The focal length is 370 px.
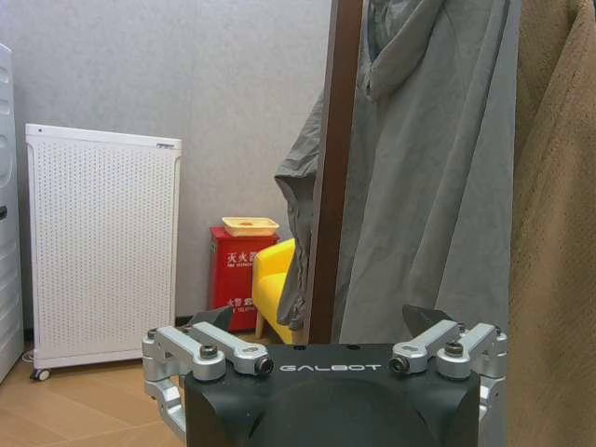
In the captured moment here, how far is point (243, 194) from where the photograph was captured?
2.032 metres

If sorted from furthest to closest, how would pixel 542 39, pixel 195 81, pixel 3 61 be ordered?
1. pixel 195 81
2. pixel 3 61
3. pixel 542 39

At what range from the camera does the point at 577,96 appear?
33.6cm

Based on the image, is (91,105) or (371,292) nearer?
(371,292)

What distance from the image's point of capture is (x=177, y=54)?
174.8 cm

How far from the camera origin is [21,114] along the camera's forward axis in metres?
1.536

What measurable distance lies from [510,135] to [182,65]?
1.780 metres

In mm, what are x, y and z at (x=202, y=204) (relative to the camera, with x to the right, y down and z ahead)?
(-516, -129, 1947)

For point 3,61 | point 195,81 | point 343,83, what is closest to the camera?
point 343,83

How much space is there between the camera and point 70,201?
53.60 inches

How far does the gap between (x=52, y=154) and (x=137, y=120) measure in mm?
499

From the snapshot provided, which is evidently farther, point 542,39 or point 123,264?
point 123,264

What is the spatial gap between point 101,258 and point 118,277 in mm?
101

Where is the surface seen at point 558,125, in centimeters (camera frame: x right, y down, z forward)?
(24.5, -9.8, 34.4)

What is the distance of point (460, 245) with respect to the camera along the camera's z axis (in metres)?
0.336

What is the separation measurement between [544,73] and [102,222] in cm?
147.3

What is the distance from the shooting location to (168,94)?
5.807ft

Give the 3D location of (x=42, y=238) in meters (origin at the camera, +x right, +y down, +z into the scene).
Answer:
(-0.946, 0.037, 1.333)

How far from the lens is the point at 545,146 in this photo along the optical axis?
34.9cm

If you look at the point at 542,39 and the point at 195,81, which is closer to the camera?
the point at 542,39

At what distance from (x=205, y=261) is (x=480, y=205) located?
5.814ft

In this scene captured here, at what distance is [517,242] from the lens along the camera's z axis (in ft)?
1.133

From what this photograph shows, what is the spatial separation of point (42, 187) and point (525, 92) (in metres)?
1.497
